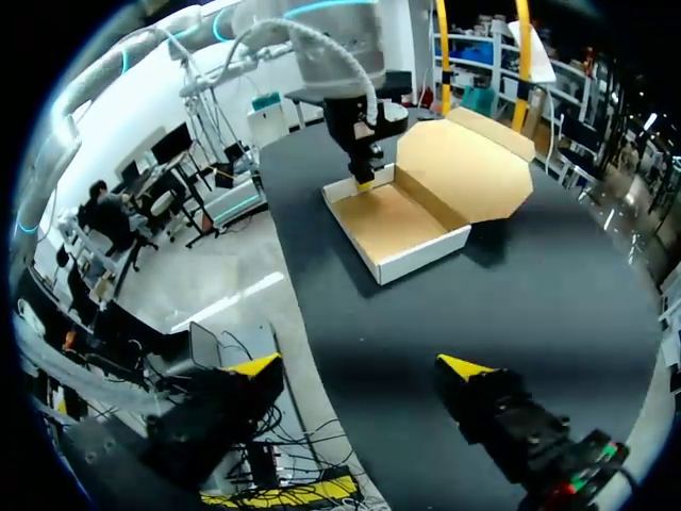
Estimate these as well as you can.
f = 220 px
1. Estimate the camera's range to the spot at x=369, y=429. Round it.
approx. 7 inches
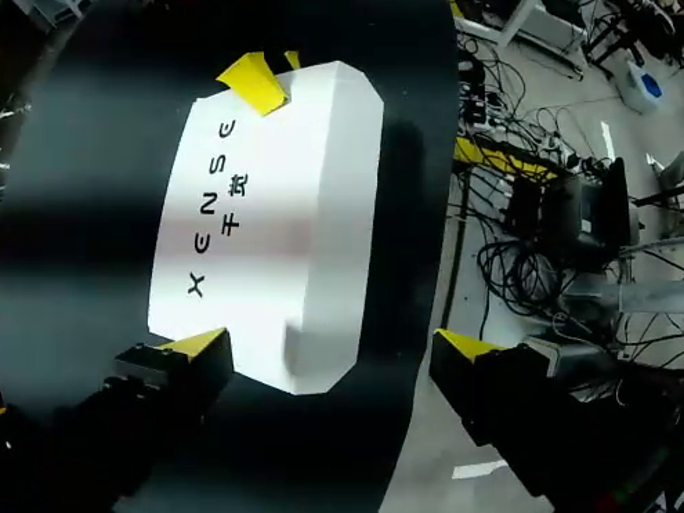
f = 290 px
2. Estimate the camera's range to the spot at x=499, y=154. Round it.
approx. 39 inches
